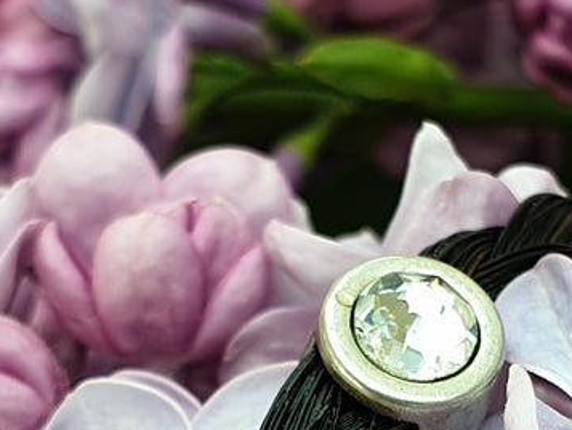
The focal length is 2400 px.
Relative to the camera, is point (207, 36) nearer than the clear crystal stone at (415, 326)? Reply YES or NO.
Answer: NO.
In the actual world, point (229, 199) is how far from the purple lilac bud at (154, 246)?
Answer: 0.009 meters.
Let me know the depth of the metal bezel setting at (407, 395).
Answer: 0.116 meters.
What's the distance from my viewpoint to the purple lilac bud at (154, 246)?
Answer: 0.126 meters.
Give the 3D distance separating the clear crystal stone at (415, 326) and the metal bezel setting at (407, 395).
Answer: 0.005 meters.
